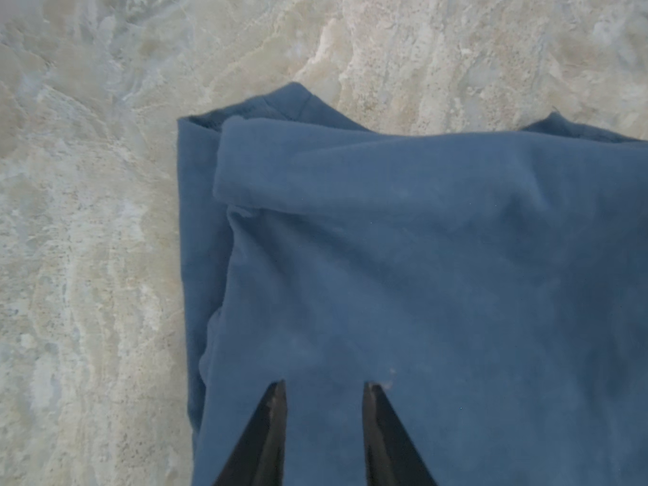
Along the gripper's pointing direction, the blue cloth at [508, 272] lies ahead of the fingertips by 2.9 inches.
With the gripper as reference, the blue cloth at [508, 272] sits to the right.
